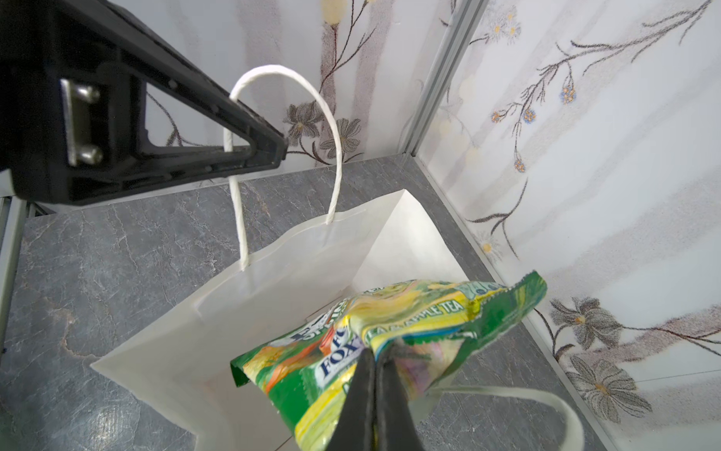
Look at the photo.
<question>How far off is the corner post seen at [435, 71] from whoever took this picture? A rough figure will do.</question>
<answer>55 cm</answer>
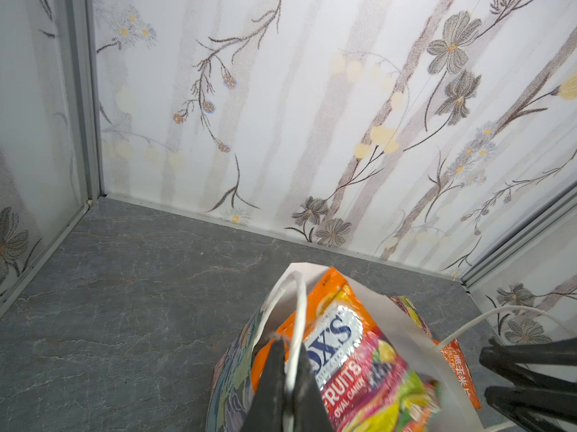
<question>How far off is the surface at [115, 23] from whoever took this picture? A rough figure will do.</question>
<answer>38 cm</answer>
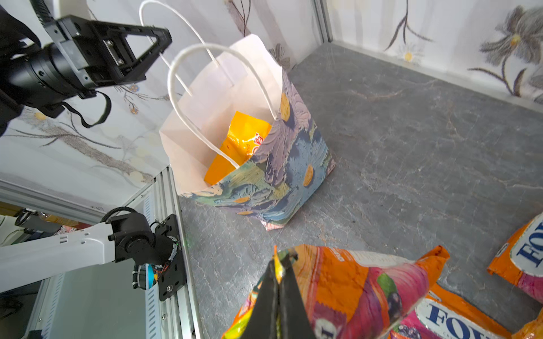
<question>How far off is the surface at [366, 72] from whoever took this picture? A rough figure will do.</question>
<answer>53 cm</answer>
